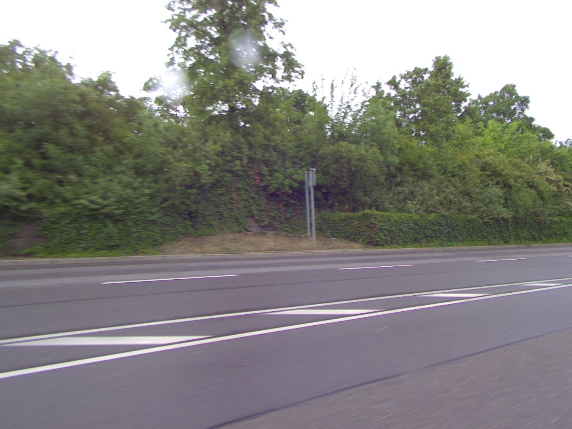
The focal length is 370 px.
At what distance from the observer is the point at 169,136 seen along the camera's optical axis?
14.4 m

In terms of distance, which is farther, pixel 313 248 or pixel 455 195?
pixel 455 195

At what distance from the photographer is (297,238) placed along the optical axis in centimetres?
1506

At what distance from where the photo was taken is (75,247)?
10.5 metres

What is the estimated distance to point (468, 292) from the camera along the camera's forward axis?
7163 mm

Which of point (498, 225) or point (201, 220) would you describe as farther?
point (498, 225)

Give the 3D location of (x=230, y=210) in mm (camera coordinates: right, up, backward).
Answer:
(-2268, 165, -14845)

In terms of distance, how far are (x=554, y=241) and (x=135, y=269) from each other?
76.1 feet

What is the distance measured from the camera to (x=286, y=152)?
646 inches

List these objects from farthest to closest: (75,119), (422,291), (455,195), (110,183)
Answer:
(455,195) > (75,119) > (110,183) > (422,291)

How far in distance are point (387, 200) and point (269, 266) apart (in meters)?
9.22

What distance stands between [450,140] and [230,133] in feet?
49.5

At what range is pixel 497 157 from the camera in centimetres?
2234

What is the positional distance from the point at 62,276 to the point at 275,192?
9.50 meters

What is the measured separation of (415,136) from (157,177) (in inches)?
579

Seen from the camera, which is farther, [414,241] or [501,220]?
[501,220]

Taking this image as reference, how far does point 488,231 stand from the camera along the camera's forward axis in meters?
19.5

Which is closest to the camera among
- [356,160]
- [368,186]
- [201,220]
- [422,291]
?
[422,291]

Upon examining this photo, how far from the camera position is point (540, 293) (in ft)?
23.9

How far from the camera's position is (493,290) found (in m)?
7.50

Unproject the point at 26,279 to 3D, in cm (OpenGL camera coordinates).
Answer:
(-535, -128, -740)

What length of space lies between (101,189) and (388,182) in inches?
522

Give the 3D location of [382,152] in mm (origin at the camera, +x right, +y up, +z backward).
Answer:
(4757, 2954, -18308)
